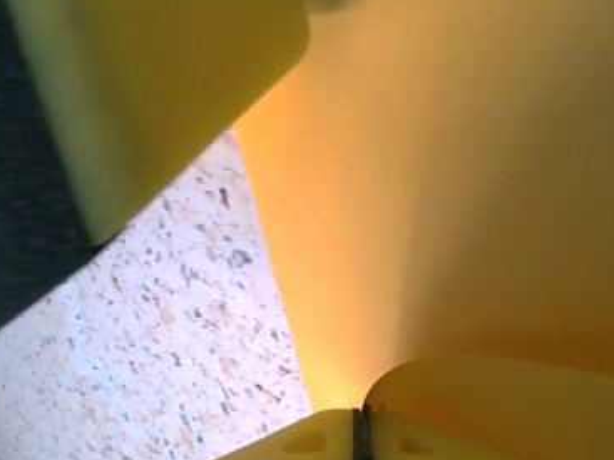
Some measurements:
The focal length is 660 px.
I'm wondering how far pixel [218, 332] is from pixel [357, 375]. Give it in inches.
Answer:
1.5in
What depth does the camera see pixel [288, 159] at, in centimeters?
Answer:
10.5cm
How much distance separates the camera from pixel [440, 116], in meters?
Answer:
0.082m
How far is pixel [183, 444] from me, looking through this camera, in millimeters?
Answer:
170mm
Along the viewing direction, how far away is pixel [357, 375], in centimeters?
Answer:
11.1cm
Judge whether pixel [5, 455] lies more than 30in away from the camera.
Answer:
No
